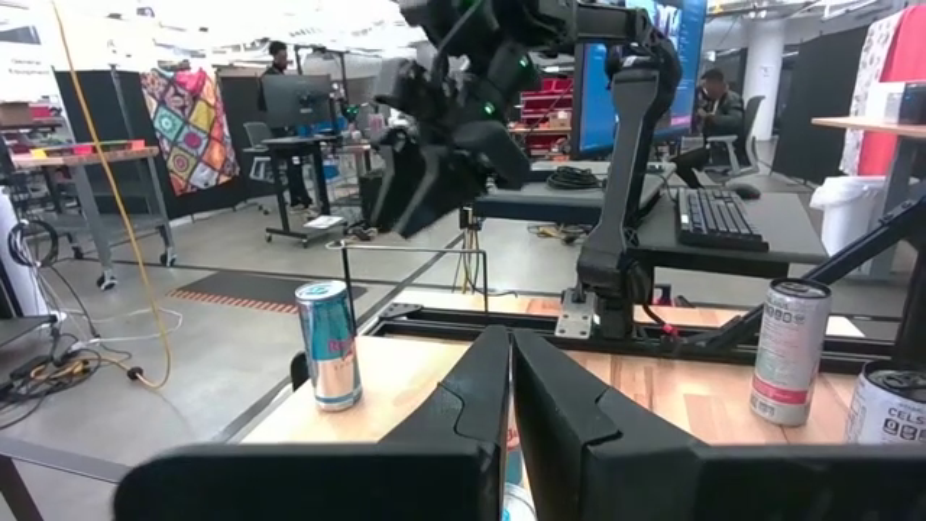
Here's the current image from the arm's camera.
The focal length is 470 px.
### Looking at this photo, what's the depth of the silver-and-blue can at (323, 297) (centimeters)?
The range from the camera to the silver-and-blue can at (323, 297) is 47.7 centimetres.

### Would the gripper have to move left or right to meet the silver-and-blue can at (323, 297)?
From the hand's current position, the silver-and-blue can at (323, 297) is to the left.

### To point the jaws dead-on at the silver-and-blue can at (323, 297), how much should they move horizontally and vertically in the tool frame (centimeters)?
The alignment correction needed for the silver-and-blue can at (323, 297) in the gripper's frame is 15.8 centimetres to the left and 13.9 centimetres down.

